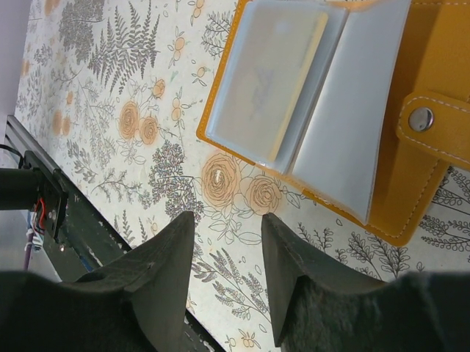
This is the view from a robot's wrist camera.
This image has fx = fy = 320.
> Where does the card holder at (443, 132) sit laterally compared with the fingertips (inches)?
Should be 3.3 in to the right.
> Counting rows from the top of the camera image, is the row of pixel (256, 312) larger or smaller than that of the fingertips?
The row number is larger for pixel (256, 312).
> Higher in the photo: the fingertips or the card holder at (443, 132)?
The card holder at (443, 132) is higher in the photo.
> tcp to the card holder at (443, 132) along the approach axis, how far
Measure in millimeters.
Still 9 mm.
